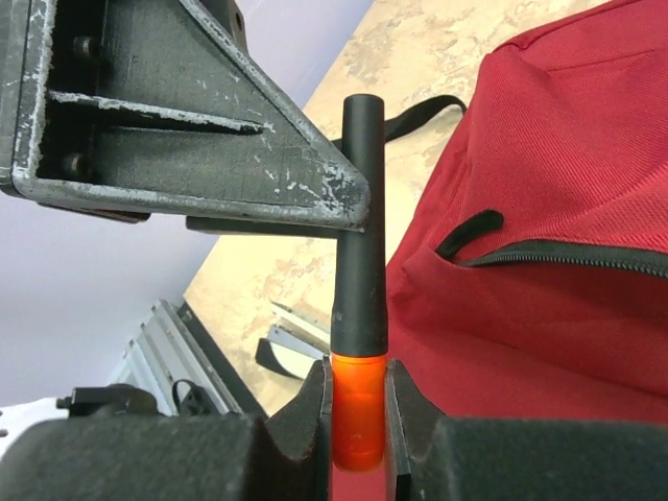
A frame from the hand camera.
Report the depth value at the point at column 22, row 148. 0.111 metres
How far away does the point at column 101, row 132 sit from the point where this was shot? 0.126 metres
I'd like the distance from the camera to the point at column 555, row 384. 0.213 metres
